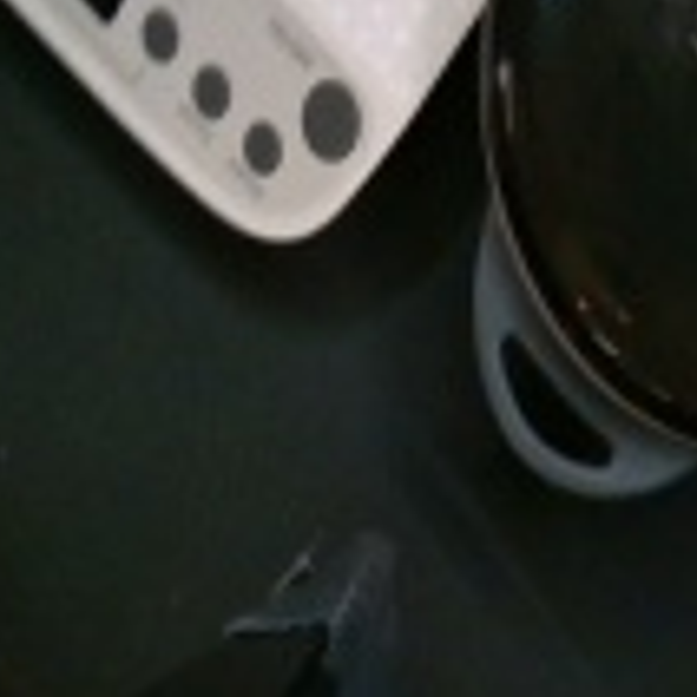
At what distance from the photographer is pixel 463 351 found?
25.7 centimetres

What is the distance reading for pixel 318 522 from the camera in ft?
0.838

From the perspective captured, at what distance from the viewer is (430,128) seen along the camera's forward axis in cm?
26.3

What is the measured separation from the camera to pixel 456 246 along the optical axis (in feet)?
0.854

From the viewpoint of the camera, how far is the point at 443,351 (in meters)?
0.257

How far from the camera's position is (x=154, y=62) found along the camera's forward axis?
24.7 centimetres

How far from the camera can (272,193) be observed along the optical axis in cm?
24.4
